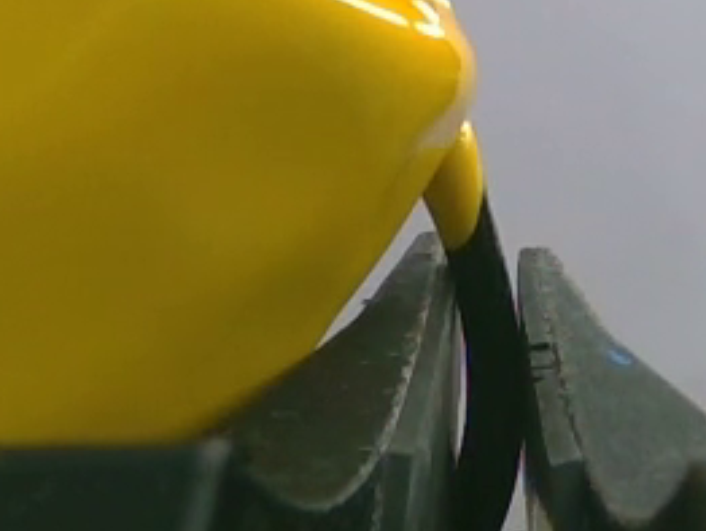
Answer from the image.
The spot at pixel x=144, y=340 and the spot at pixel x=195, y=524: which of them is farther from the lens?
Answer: the spot at pixel x=144, y=340
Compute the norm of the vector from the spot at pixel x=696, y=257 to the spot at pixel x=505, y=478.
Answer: Straight line: 71.4cm.
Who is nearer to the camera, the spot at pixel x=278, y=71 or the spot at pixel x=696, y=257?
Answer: The nearer one is the spot at pixel x=278, y=71.
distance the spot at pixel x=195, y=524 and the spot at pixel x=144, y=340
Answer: Around 7.9cm.
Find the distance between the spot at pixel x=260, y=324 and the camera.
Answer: 11.9cm, roughly.
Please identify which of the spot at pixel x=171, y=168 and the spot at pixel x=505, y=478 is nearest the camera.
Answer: Closer: the spot at pixel x=171, y=168
